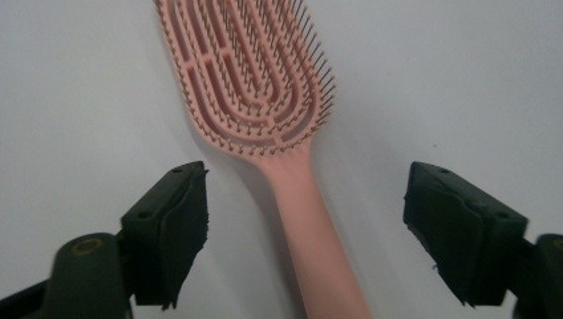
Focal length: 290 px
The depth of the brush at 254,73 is 14.8 centimetres.
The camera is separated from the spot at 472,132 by 17.4 centimetres.
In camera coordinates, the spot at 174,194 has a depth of 7.4 centimetres.
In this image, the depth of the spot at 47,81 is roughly 14.4 centimetres.
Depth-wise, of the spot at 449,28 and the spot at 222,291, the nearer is the spot at 222,291.
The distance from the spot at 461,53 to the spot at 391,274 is 14.2 centimetres.
